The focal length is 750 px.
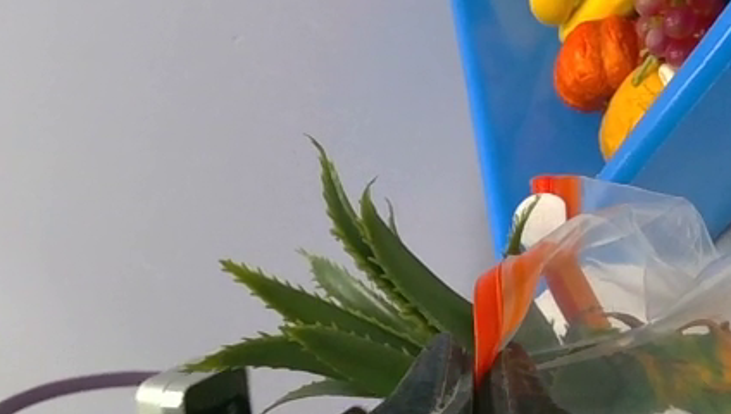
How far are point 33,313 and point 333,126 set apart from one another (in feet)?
1.048

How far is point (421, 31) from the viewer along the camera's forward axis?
2.403ft

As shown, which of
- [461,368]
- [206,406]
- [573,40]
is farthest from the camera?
[573,40]

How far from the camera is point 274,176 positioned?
734 millimetres

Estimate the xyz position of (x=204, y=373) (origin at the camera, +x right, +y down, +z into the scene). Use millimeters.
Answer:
(-66, 71, 325)

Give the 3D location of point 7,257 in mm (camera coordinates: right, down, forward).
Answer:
(-310, 47, 713)

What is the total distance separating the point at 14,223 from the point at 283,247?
0.756ft

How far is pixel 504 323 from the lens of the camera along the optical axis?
12.9cm

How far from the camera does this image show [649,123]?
0.317 metres

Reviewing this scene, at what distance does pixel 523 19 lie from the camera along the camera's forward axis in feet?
2.003

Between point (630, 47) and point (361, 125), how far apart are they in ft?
1.031

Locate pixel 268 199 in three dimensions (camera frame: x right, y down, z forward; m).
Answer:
(-0.088, -0.006, 0.735)

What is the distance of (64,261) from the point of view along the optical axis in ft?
2.358

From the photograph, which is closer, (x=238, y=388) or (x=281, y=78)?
(x=238, y=388)

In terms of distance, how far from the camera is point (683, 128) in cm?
32.5

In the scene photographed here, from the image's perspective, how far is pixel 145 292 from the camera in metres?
0.732

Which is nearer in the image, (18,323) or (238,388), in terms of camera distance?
(238,388)

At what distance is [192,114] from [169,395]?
17.27 inches

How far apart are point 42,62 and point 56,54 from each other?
0.014 meters

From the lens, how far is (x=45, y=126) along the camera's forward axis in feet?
2.299

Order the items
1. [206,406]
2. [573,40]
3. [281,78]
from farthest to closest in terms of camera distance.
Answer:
[281,78] > [573,40] > [206,406]

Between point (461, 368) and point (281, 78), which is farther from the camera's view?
point (281, 78)

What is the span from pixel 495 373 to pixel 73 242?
661 mm
